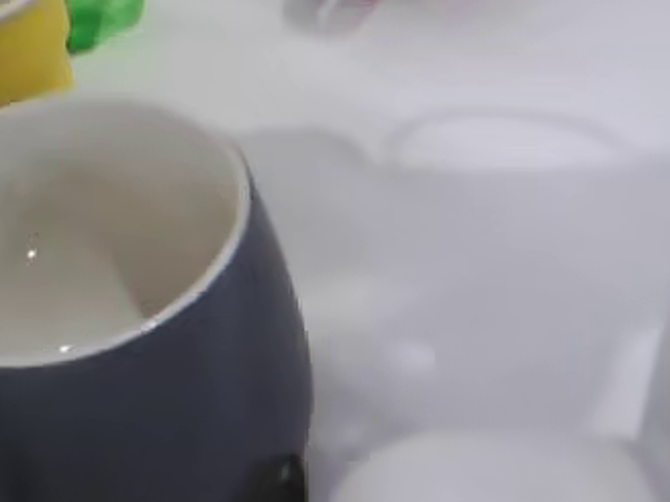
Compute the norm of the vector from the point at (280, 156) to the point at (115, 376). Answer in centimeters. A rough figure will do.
17 centimeters.
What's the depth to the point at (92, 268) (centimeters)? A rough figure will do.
25 centimeters.
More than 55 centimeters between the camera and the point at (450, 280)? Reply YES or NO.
NO.
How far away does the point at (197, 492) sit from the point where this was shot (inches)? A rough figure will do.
8 inches.
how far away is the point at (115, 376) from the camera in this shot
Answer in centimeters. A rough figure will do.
18 centimeters.
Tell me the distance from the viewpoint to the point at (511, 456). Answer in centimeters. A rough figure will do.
9 centimeters.
